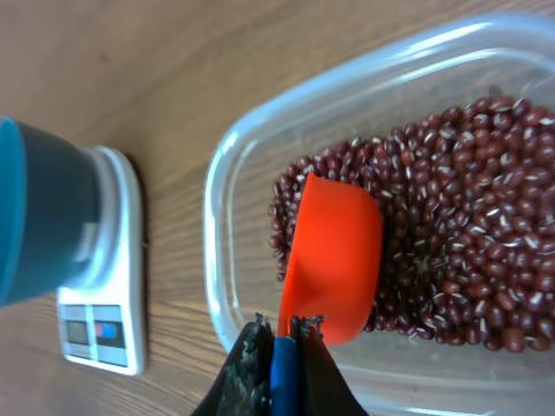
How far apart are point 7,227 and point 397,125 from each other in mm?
415

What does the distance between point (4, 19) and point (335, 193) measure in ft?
2.003

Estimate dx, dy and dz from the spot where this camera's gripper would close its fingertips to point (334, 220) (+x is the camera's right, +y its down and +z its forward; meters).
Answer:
(0.016, -0.030, 0.030)

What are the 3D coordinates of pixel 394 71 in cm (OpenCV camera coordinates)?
(4.0, -4.6, 12.5)

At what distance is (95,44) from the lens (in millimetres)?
489

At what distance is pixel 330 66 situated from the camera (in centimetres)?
23.1

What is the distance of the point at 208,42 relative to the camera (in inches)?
12.62

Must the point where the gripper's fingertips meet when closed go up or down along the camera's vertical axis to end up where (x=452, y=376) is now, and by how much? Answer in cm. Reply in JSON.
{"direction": "down", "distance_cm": 4.2}

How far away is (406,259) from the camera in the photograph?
157 millimetres

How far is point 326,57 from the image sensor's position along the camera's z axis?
233 millimetres

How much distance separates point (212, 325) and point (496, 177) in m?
0.222

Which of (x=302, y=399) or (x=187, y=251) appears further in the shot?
(x=187, y=251)

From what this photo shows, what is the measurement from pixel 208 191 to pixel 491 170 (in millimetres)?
120

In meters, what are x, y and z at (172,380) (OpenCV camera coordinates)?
(-0.086, 0.142, 0.312)

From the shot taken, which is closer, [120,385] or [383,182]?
[383,182]

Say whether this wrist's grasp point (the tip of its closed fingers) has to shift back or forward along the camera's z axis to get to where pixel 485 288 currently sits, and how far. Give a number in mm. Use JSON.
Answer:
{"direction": "forward", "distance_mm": 39}

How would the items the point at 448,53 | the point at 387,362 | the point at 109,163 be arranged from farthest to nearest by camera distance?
the point at 109,163
the point at 387,362
the point at 448,53

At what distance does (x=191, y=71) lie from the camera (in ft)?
1.093

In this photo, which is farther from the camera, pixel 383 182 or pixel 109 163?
pixel 109 163

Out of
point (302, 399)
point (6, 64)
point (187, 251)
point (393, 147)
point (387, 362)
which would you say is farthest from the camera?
point (6, 64)

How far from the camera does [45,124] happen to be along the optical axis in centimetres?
59.2

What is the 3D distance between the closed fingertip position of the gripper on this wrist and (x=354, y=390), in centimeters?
12.9

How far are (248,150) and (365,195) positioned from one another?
0.203 feet

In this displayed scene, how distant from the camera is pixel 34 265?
29.4 cm

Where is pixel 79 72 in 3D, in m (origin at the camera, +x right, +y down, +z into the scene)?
(-0.270, -0.185, 0.518)

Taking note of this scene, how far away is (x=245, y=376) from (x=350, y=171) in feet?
0.415

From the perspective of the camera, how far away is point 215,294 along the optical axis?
0.172 m
